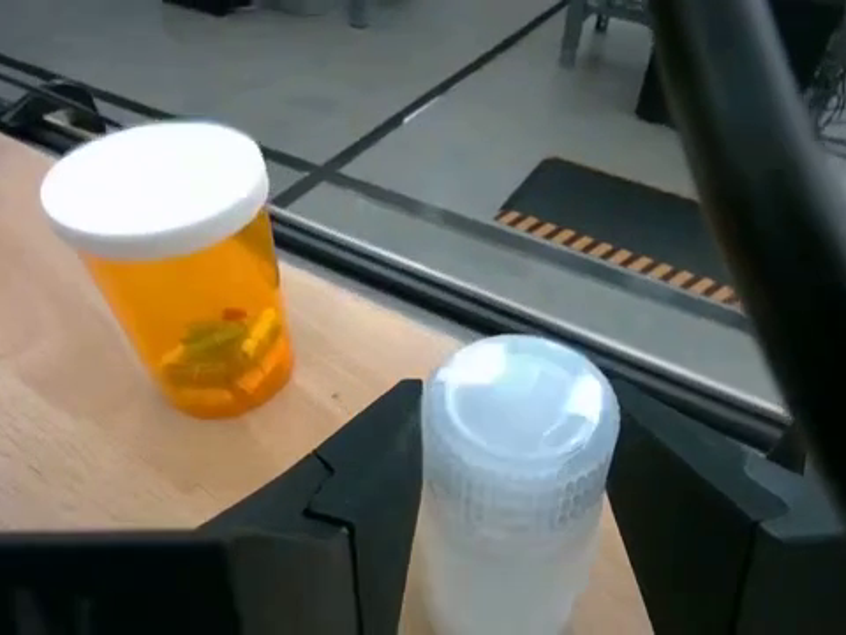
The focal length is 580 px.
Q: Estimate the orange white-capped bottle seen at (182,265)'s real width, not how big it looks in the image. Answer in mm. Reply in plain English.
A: My estimate is 44 millimetres.
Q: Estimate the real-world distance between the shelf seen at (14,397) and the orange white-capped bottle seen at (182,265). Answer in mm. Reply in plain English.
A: I get 88 millimetres.
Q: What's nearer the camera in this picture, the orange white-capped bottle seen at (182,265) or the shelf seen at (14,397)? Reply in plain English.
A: The orange white-capped bottle.
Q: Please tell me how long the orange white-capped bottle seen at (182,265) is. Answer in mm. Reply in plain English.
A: close to 77 millimetres
